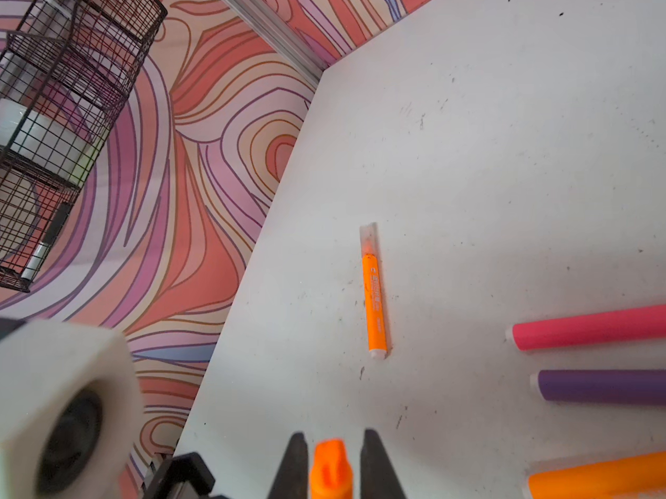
If the picture were rotated 270 degrees clockwise, would the purple pen at pixel <607, 387> appear below or above the orange pen at pixel <368, 232>?
=> above
Would pulling the orange pen at pixel <368, 232> toward the purple pen at pixel <607, 387> mean dragging it to the left in the image?
=> no
